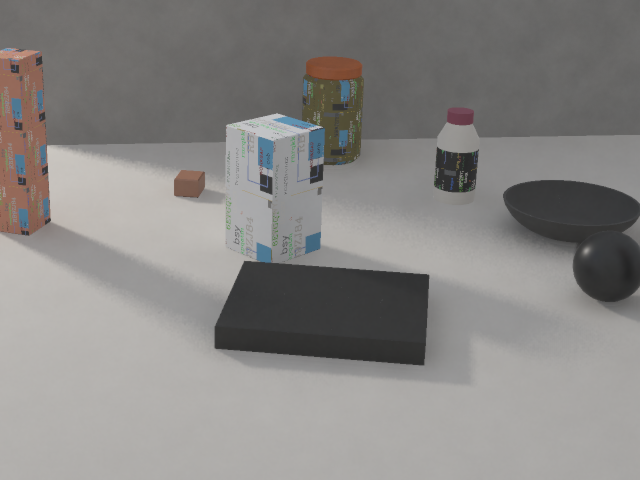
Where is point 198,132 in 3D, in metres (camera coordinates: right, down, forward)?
(-0.165, -0.146, 1.564)

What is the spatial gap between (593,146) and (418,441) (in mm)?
831

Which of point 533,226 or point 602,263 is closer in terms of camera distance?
point 602,263

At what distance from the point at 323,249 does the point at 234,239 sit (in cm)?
9.2

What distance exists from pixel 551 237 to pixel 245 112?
526 millimetres

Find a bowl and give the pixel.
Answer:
(570, 208)

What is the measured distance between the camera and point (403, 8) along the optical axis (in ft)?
5.092

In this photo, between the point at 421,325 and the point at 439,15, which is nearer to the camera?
the point at 421,325

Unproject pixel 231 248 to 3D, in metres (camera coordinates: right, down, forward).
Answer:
(-0.090, 0.009, 1.169)

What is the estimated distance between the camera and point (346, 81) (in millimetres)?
1406

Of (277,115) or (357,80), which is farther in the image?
(357,80)

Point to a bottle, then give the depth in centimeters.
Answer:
(456,159), 130.1 centimeters

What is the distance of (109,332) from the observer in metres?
0.984

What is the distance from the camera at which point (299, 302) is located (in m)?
1.003

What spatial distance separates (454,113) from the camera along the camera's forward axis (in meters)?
1.293

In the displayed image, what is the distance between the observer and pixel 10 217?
1183 millimetres

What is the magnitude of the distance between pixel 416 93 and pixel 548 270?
518mm

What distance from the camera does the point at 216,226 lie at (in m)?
1.229

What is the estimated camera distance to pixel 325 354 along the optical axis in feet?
3.125
